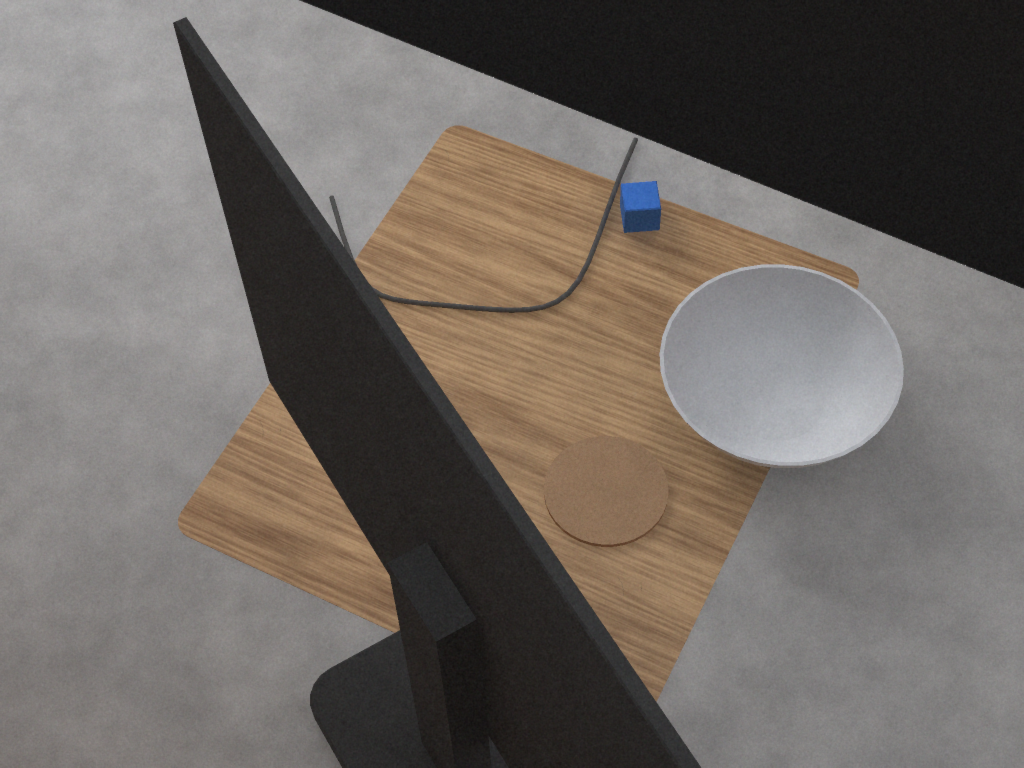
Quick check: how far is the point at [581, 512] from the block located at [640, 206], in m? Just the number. 0.28
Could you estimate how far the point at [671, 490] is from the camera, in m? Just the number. 1.26
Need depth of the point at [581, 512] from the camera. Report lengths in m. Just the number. 1.25
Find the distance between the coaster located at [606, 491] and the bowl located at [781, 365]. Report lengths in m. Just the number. 0.18
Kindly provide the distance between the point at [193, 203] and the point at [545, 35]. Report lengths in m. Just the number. 0.63
